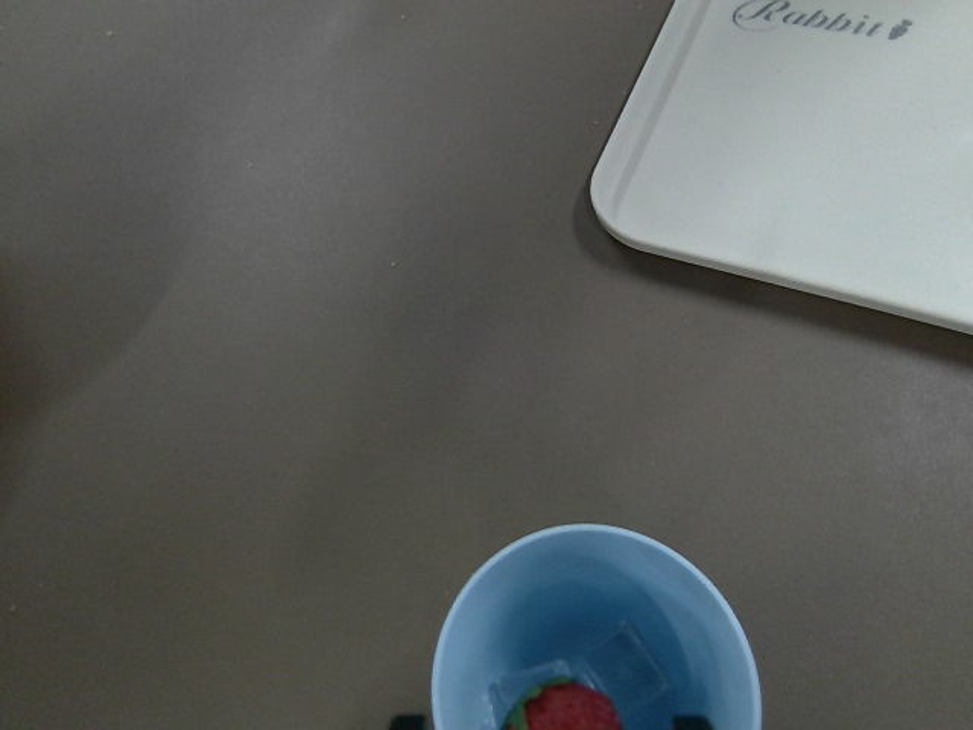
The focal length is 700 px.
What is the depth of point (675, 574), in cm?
18.2
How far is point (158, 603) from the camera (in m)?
0.279
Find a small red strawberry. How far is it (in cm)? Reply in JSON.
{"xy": [558, 706], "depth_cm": 20.6}
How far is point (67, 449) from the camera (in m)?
0.319
